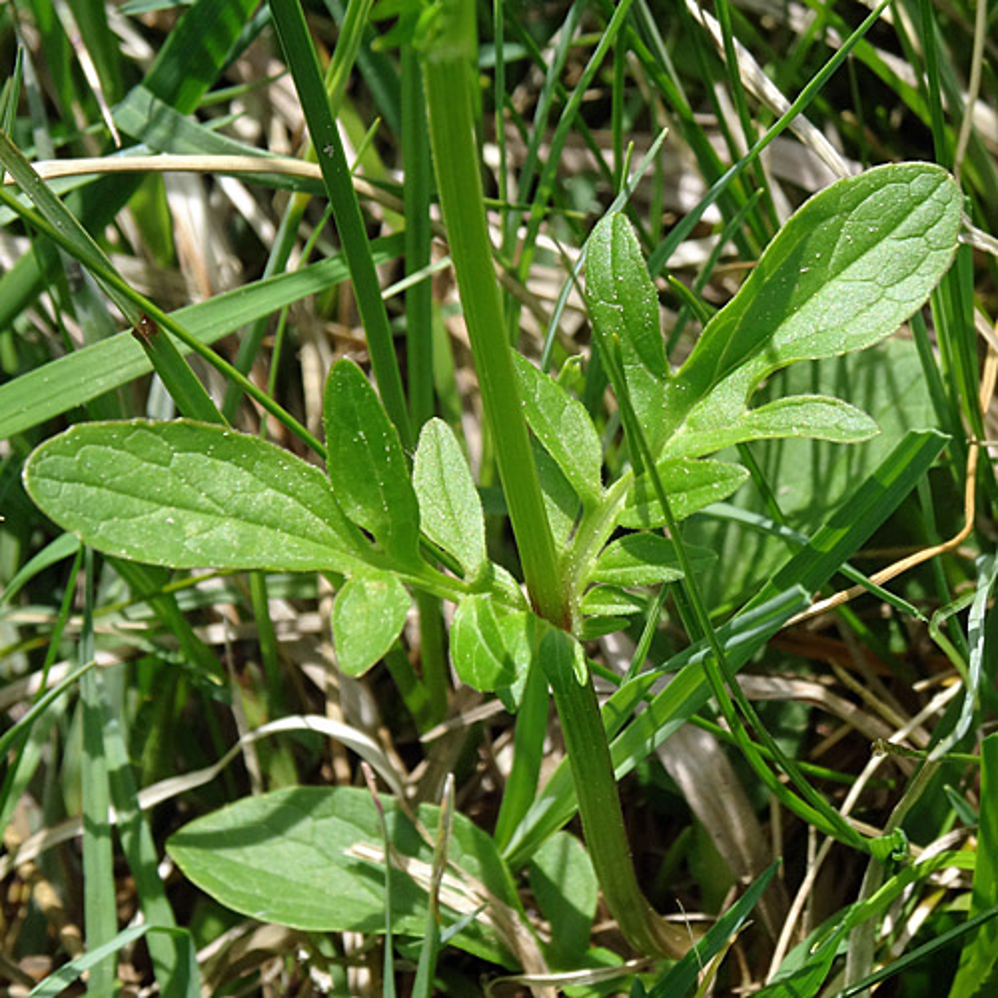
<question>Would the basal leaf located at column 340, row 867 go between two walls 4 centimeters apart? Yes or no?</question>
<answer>yes</answer>
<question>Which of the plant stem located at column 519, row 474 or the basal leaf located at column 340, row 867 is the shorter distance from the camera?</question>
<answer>the plant stem</answer>
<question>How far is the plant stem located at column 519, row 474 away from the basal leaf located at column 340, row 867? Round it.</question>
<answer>8 centimeters</answer>
